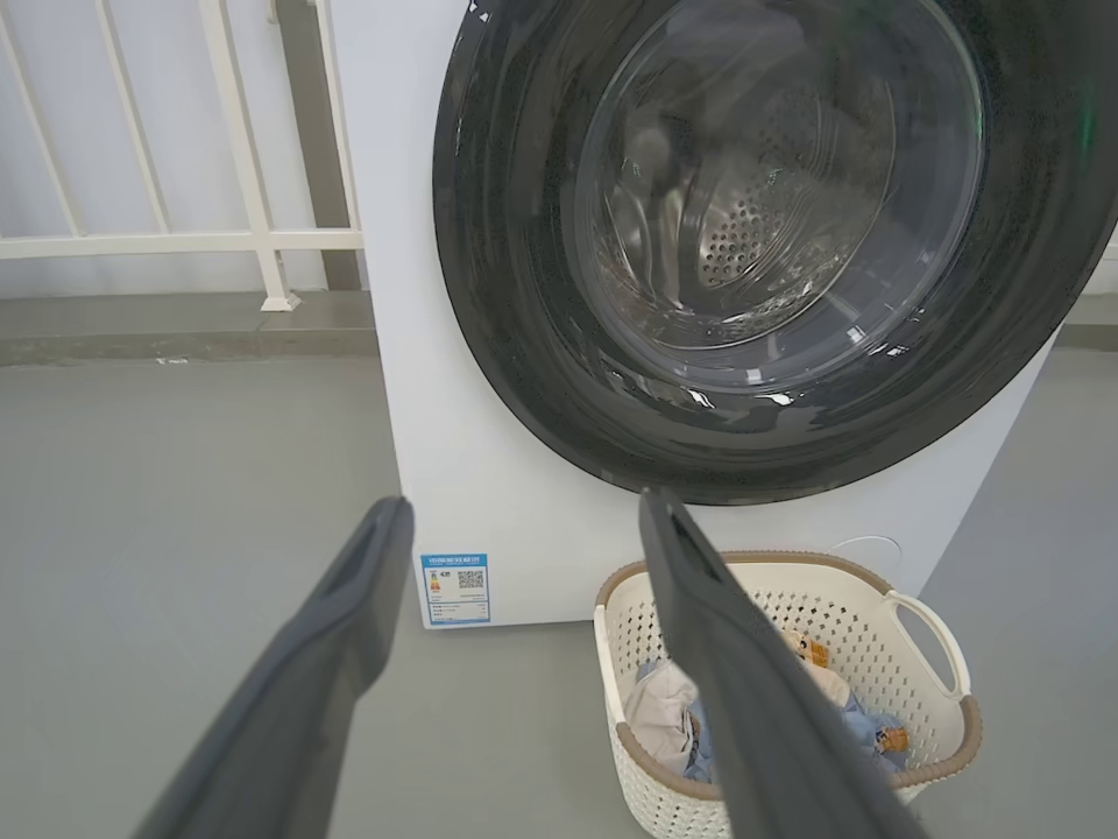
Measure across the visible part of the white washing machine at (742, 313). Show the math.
Real size: about 51.2 cm
Edge pixels: (375, 313), (1065, 313)
Size in the image = 1065 - 375 = 690 px
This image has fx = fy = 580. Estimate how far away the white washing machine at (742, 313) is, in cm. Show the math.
Depth = focal length * real size / size in the image = 580 * 51.2 / 690 = 43.0 cm
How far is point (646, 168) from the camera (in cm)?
42.9
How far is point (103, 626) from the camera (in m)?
0.638
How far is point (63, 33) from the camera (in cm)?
96.6
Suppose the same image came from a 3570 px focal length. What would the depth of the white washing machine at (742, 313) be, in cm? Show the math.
Depth = focal length * real size / size in the image = 3570 * 51.2 / 690 = 264.9 cm
